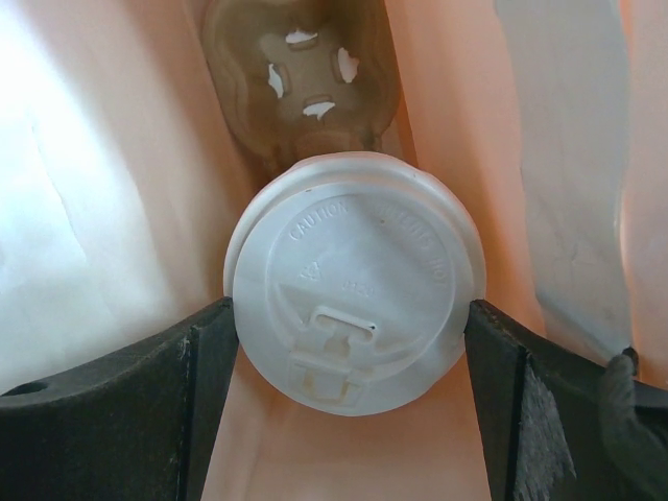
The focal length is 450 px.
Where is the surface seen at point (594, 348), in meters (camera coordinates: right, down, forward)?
(0.060, 0.022, 0.098)

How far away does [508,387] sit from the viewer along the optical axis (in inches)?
3.82

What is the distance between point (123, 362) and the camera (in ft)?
0.308

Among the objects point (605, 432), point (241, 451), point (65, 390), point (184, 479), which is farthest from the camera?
point (241, 451)

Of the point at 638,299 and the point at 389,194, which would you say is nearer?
the point at 638,299

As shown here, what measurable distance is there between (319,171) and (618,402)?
9.7 centimetres

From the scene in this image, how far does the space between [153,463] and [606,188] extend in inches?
4.10

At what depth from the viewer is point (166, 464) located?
0.314 ft

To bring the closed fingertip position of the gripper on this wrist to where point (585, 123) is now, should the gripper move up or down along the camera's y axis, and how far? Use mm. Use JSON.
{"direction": "up", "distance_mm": 45}

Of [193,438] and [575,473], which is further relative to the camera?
[193,438]

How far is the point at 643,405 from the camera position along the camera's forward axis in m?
0.052

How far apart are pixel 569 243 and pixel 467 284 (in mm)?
40

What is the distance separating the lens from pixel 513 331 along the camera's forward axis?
0.350 feet

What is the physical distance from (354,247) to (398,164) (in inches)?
1.10

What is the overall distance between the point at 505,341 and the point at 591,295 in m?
0.022

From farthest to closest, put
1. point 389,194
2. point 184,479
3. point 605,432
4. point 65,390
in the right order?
1. point 389,194
2. point 184,479
3. point 65,390
4. point 605,432

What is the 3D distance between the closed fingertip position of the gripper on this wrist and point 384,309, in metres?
0.013

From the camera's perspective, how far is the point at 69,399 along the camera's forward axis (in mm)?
69

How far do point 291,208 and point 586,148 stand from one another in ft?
0.257

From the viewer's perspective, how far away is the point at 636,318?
0.284ft

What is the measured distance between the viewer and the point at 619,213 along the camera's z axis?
8.3 cm

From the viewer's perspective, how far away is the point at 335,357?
0.481 feet

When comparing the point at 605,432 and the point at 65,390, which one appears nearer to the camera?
the point at 605,432

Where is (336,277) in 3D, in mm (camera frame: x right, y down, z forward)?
(1, 8, 141)

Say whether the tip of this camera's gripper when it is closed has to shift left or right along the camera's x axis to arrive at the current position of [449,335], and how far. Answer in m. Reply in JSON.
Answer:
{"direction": "right", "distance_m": 0.031}

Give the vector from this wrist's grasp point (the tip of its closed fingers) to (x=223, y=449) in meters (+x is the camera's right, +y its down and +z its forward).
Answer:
(-0.044, 0.051, 0.013)

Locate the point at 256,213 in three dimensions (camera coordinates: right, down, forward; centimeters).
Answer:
(-2.3, -1.1, 13.6)
